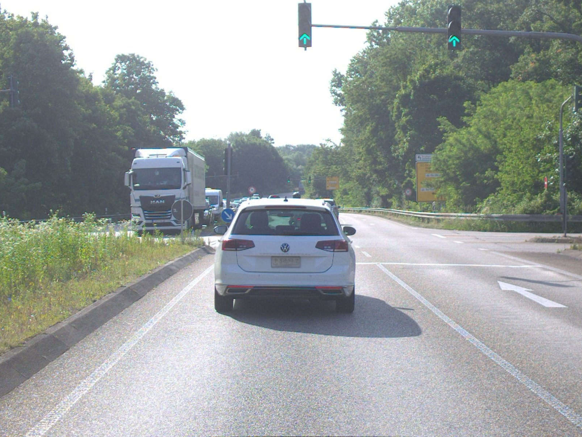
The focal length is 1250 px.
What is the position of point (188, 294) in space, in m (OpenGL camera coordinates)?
(-1.54, -1.14, -18.76)

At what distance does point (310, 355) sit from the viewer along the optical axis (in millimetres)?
11962

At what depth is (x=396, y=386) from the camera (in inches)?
396

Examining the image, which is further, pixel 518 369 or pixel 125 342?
pixel 125 342

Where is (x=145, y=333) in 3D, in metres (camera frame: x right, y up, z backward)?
(-1.57, -1.23, -13.47)

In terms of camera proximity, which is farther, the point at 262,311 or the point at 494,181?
the point at 494,181

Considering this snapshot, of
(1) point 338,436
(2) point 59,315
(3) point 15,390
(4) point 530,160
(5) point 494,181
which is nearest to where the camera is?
(1) point 338,436

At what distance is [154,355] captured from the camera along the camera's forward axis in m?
11.8

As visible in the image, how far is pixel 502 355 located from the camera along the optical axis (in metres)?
12.0

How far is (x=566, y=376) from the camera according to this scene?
1074cm

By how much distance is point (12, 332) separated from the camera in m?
12.0

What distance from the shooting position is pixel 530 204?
59.4 m

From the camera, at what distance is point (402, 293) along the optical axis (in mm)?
19204

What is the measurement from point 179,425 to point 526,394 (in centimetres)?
295

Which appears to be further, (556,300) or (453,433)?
(556,300)

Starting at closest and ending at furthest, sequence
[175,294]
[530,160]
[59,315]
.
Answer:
[59,315] < [175,294] < [530,160]

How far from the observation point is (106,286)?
17542mm

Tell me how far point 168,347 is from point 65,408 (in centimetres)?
351

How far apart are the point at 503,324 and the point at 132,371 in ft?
19.3

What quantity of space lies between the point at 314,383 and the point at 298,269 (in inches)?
168

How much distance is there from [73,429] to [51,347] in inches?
131

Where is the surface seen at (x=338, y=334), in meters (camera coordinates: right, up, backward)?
(0.52, -1.27, -13.72)

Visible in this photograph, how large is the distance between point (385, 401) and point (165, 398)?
166cm
